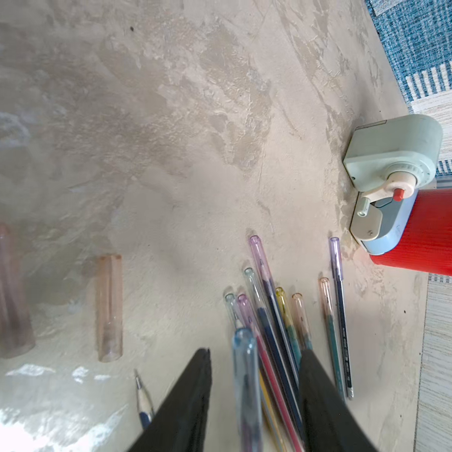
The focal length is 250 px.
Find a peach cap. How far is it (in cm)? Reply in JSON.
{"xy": [110, 309], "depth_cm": 12.4}
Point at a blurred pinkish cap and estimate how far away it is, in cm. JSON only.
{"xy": [8, 289], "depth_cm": 9.9}
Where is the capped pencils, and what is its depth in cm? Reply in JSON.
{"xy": [264, 274], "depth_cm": 19.5}
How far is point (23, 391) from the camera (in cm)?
10.2
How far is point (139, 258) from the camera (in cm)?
13.4
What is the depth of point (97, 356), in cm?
12.0
